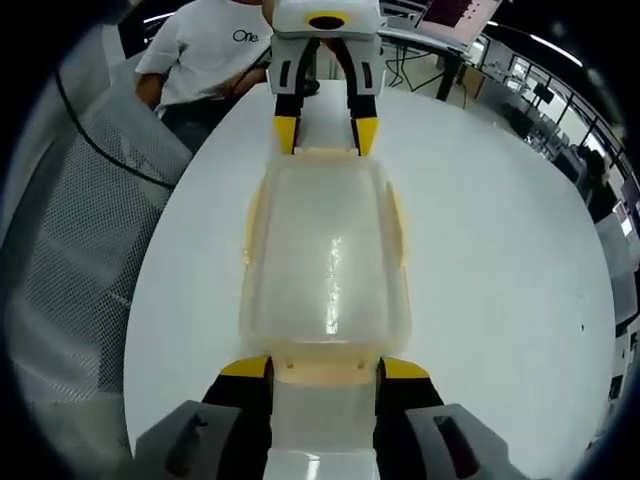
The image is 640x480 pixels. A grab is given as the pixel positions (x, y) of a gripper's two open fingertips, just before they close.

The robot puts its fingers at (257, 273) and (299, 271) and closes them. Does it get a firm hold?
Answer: No

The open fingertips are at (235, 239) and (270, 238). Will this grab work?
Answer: Yes

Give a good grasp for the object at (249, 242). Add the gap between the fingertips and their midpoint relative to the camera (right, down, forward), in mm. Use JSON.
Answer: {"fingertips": [[234, 243], [270, 243]], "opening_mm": 30, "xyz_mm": [-53, -10, 155]}

